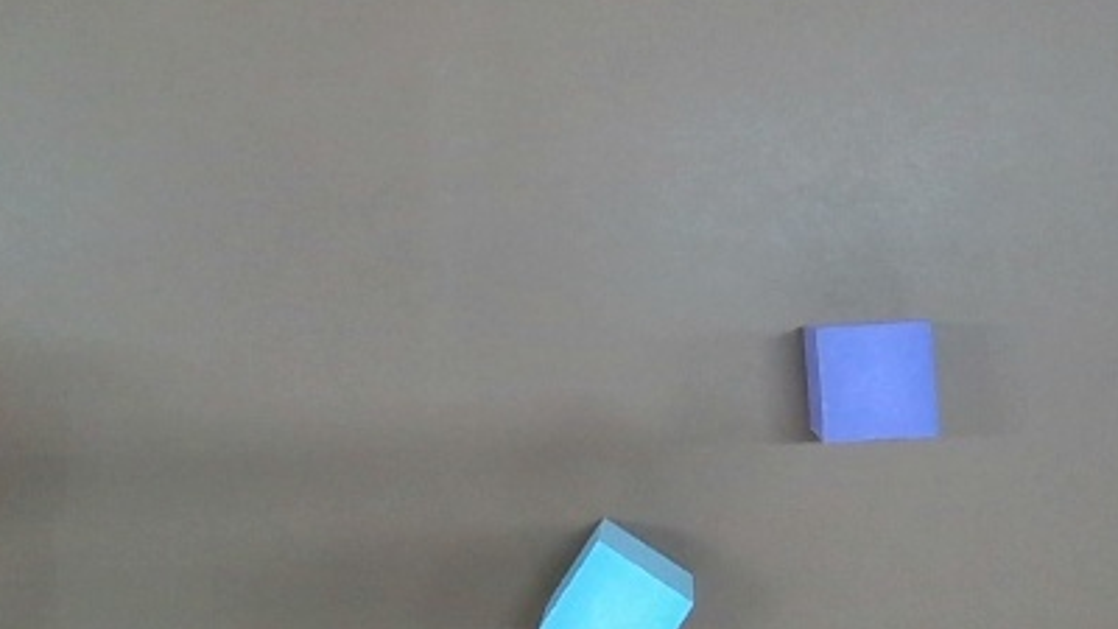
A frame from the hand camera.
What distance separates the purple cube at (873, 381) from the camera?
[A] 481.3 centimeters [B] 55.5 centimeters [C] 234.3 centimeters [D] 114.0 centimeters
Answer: [B]
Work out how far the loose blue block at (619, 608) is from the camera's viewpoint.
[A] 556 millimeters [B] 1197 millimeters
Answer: [A]
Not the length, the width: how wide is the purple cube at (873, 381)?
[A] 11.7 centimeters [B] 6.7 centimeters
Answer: [B]
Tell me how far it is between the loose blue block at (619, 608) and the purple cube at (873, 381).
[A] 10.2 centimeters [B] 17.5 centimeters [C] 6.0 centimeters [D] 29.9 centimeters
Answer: [B]
